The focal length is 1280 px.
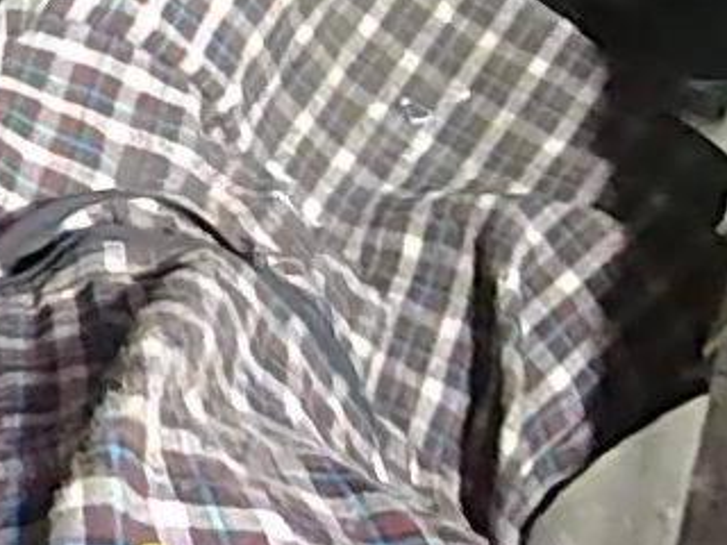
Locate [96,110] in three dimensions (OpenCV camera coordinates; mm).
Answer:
(-124, -75, 584)

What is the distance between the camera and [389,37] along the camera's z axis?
0.733m

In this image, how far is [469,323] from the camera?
668 mm

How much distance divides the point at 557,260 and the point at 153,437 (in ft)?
1.233

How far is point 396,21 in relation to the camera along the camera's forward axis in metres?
0.735

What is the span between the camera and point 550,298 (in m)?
0.681

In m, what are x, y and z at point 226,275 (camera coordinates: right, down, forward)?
(-0.053, 0.001, 0.491)

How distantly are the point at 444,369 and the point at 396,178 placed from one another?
122 mm

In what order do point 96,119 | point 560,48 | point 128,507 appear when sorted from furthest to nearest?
point 560,48 → point 96,119 → point 128,507

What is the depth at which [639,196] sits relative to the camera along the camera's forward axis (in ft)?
2.273

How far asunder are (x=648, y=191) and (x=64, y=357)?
368 mm

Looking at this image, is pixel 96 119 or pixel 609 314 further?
pixel 609 314

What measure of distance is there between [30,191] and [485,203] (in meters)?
0.253

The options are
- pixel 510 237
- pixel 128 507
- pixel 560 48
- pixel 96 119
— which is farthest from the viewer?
pixel 560 48

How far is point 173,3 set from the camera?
0.622 meters

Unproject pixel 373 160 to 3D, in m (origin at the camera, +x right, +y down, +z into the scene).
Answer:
(0.005, -0.063, 0.725)

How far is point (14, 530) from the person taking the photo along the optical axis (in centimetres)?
31.2

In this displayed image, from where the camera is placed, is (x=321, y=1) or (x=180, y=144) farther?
(x=321, y=1)

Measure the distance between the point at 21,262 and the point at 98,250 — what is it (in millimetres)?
46

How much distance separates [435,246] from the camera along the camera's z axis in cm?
69.1

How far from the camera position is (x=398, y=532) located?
383mm

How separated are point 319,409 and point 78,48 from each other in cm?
21.1

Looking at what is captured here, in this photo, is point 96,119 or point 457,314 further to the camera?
point 457,314
